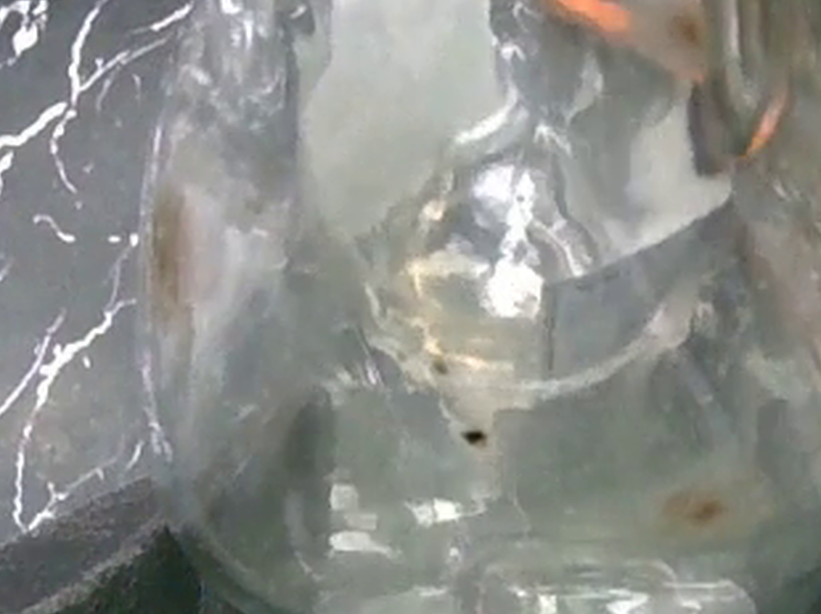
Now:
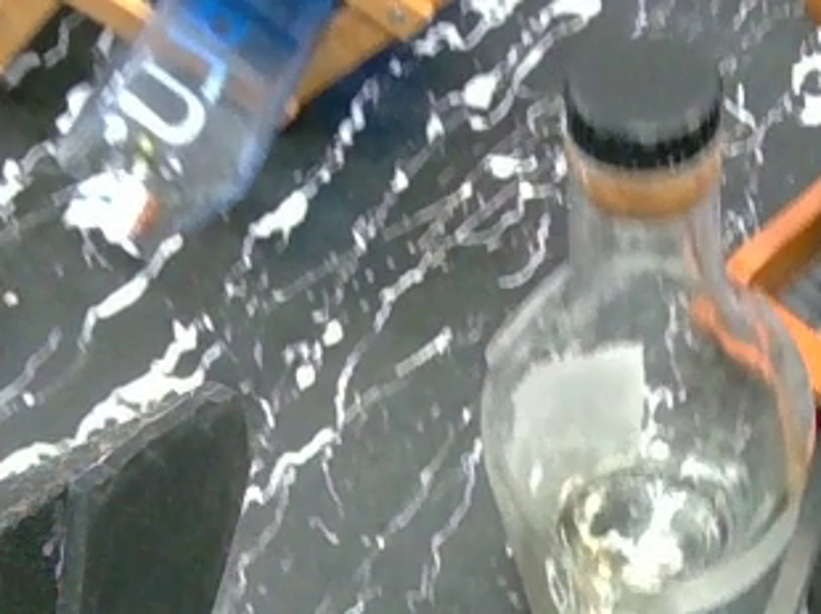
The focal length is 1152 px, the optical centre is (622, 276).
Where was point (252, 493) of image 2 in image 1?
out of view
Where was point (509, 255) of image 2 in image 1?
out of view
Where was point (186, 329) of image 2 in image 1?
out of view
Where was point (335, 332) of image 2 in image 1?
out of view
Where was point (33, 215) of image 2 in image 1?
out of view
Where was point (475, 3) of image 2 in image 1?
out of view
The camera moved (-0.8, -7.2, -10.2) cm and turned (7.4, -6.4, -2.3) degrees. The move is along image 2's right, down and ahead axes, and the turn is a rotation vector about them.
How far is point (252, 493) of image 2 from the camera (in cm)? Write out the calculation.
In image 1: out of view, so can't triangulate
Depth by eye ~ 43.6 cm
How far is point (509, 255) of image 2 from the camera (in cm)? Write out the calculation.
In image 1: out of view, so can't triangulate
Depth by eye ~ 49.6 cm
